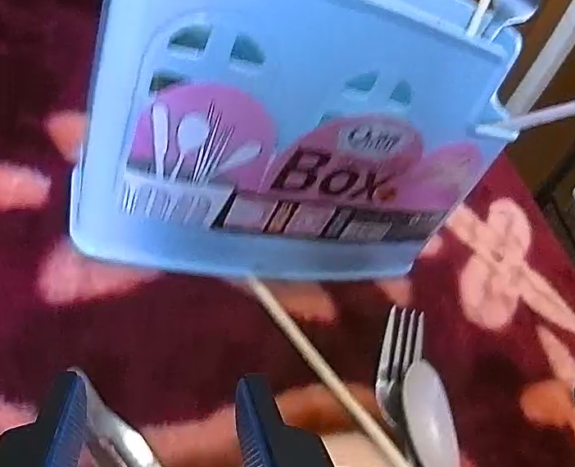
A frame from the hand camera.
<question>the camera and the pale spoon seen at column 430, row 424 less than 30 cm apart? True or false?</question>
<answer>True.</answer>
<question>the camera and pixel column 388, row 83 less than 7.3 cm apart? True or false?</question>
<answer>False.</answer>
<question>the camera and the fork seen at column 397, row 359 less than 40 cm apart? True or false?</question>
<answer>True.</answer>
